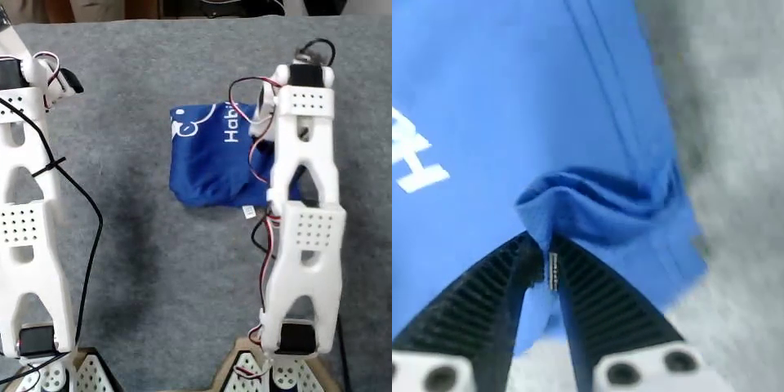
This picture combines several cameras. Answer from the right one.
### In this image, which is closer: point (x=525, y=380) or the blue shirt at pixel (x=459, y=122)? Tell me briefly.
Should be the blue shirt at pixel (x=459, y=122).

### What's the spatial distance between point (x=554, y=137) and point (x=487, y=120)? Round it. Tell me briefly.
approx 1 inch

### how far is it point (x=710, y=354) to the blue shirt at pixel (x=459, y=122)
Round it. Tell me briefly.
Straight line: 7 inches.

